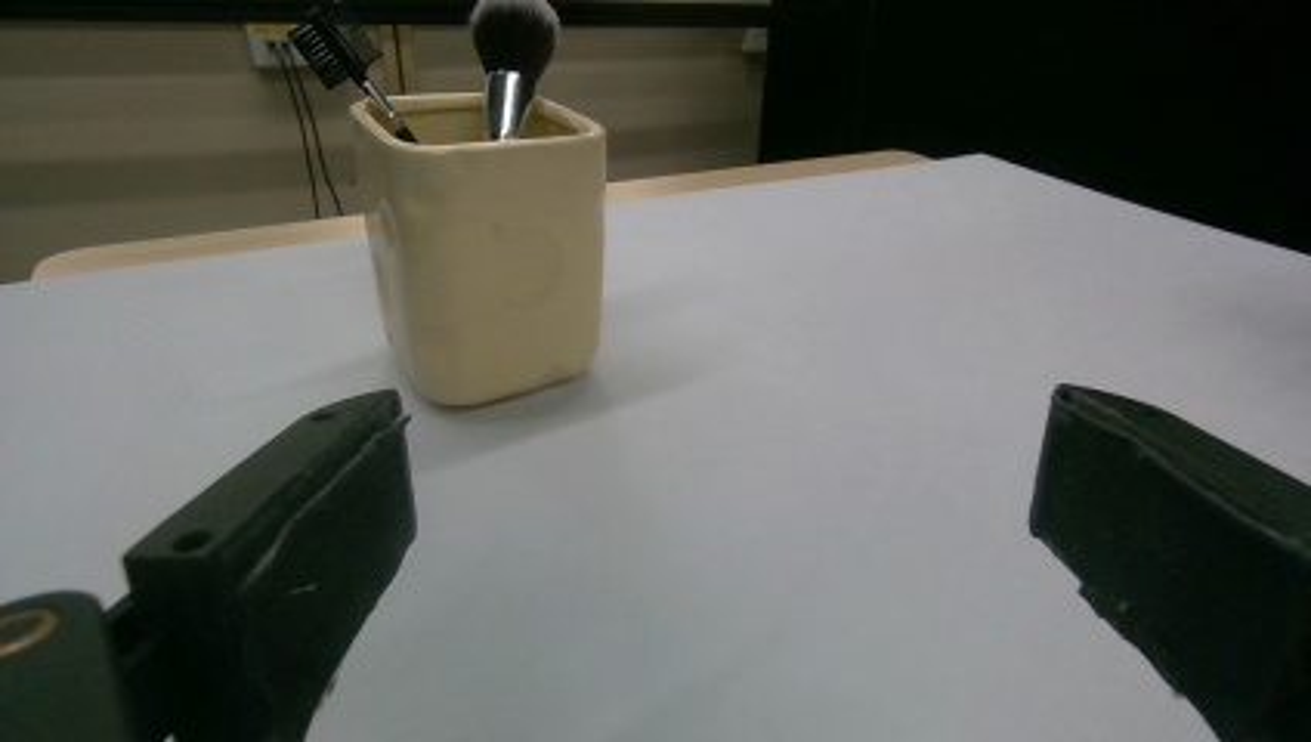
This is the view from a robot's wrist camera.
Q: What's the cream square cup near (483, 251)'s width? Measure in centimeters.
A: about 9.0cm
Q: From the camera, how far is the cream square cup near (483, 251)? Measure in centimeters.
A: about 24.0cm
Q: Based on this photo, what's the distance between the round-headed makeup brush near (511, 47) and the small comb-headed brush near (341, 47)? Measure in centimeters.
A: about 6.5cm
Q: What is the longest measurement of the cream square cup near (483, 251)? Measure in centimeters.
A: about 13.5cm
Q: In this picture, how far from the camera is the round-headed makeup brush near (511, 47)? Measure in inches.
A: about 10.8in
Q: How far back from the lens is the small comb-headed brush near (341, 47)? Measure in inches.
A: about 9.8in
